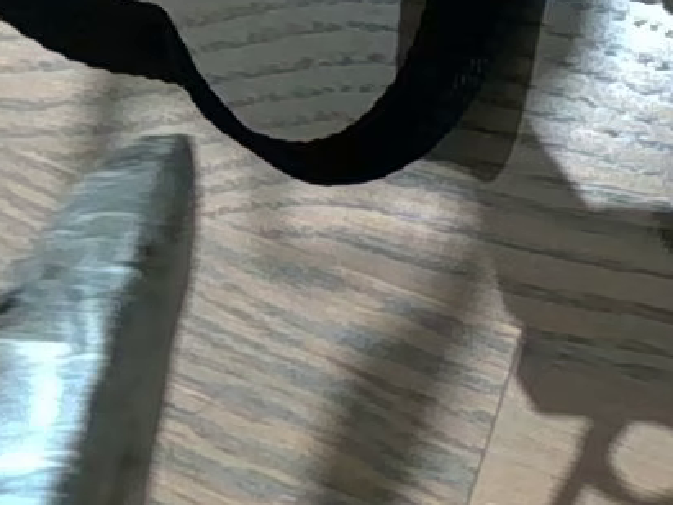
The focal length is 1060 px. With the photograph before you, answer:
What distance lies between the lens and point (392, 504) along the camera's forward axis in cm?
29.8

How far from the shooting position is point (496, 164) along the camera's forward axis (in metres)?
0.258

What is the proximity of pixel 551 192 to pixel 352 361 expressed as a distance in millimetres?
73

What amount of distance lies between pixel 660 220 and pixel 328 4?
0.317 feet

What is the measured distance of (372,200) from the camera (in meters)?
0.273

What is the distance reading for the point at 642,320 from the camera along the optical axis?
0.256 meters

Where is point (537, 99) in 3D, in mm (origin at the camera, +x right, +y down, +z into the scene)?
(49, -37, 250)

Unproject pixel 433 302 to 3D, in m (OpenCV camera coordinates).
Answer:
(0.026, 0.013, 0.275)

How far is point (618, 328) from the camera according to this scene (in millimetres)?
259

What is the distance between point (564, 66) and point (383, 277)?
73mm

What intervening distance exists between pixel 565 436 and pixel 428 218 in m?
0.067

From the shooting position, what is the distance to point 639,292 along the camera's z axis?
0.255m

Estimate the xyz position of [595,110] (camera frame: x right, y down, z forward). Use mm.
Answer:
(61, -34, 246)

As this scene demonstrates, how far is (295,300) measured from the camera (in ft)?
0.950

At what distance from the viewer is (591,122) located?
24.7 cm

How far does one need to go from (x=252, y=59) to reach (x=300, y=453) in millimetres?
111

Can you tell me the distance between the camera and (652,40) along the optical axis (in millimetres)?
236

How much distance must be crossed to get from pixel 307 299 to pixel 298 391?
0.028 metres
